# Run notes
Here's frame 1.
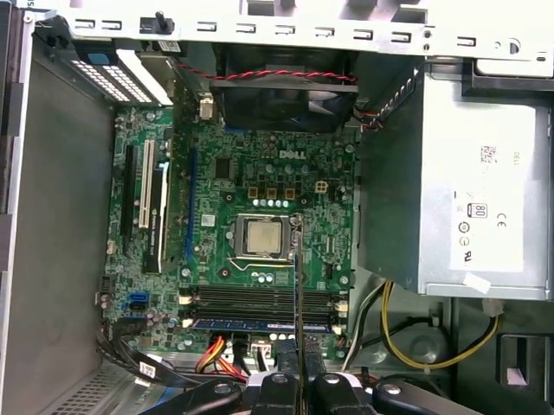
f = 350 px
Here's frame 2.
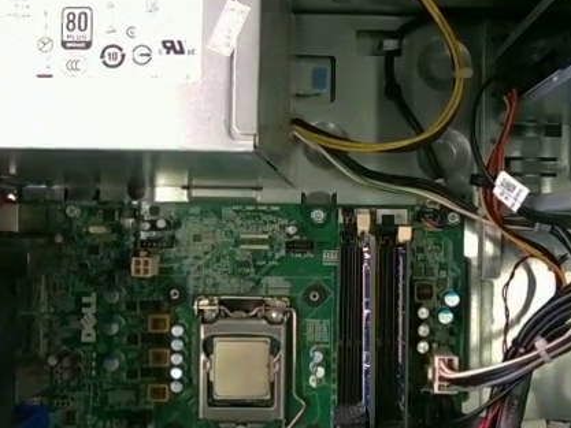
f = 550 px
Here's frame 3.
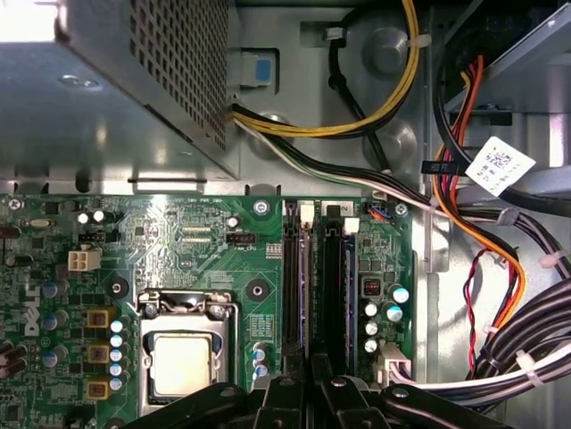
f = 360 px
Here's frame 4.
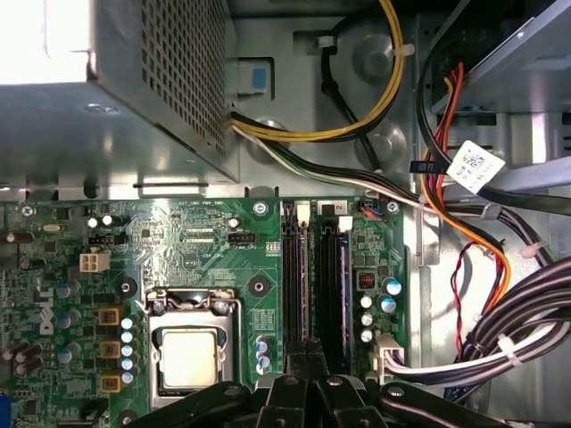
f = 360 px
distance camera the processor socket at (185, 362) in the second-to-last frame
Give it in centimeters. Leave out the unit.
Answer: 17.9
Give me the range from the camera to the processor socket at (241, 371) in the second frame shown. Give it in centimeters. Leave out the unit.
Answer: 28.7
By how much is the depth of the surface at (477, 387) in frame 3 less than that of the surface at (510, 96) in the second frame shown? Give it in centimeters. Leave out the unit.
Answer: 12.3
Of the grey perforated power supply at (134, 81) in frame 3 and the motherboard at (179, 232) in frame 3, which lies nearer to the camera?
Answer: grey perforated power supply
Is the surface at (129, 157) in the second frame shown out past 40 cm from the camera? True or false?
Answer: False.
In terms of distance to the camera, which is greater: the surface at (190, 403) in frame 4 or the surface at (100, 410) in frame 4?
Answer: surface at (100, 410) in frame 4
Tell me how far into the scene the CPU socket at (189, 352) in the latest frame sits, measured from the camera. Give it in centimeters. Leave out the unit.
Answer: 19.0
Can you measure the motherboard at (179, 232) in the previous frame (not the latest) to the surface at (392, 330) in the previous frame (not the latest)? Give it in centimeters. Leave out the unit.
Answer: 12.0
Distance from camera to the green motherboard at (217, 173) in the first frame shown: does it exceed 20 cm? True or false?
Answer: True.
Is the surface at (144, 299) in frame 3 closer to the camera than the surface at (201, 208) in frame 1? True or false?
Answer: True.
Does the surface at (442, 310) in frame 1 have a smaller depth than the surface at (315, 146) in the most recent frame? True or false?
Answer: False.
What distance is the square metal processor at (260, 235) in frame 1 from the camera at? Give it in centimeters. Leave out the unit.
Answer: 33.6
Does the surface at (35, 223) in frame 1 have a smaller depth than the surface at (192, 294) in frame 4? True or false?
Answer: False.
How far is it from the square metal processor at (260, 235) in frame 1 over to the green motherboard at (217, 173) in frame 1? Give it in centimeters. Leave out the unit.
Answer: 7.5
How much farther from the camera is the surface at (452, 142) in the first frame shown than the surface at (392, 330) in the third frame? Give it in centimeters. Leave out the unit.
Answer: 2.7
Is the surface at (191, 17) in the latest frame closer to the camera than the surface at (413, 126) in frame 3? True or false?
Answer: True.
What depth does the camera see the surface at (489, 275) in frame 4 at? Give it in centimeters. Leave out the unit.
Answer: 20.7
